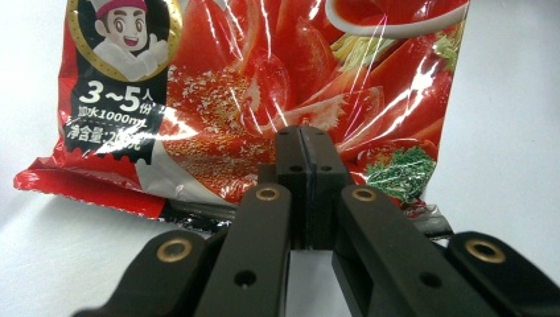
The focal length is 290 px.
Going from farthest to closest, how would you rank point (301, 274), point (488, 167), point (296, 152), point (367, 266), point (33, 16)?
point (33, 16) → point (488, 167) → point (301, 274) → point (296, 152) → point (367, 266)

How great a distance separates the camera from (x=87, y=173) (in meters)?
0.092

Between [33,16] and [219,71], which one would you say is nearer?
[219,71]

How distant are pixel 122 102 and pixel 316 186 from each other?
6.6 centimetres

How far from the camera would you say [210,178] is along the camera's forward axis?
93 millimetres

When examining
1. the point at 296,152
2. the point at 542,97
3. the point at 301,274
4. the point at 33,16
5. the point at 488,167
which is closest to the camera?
the point at 296,152

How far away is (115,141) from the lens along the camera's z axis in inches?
3.52

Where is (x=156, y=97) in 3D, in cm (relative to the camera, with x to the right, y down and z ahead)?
(-3.9, -1.9, 9.0)

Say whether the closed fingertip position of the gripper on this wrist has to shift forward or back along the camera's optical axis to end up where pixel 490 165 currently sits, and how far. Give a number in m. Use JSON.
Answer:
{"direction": "forward", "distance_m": 0.022}

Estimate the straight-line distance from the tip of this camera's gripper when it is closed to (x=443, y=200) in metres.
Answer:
0.064

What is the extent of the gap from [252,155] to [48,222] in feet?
0.289

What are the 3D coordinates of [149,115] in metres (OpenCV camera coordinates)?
(-0.041, -0.014, 0.090)

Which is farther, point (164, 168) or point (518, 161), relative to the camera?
point (518, 161)

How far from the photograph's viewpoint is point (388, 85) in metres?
0.094

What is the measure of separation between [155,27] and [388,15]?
7.7 cm

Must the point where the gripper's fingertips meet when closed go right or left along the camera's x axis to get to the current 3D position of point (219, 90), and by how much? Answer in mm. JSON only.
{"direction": "left", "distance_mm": 29}

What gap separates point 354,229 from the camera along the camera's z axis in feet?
0.201

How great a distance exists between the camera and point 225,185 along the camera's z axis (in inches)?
3.70

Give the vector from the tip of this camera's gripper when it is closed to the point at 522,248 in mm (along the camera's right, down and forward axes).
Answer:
(86, 34, 1)

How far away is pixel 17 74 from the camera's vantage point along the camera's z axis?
15.6 cm

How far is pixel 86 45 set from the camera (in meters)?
0.086

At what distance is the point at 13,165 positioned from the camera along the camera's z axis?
0.408ft

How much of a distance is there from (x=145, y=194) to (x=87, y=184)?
19mm

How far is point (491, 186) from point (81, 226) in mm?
174

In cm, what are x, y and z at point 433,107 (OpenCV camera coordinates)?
(5.0, -1.7, 9.2)

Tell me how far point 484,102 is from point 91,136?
186 mm
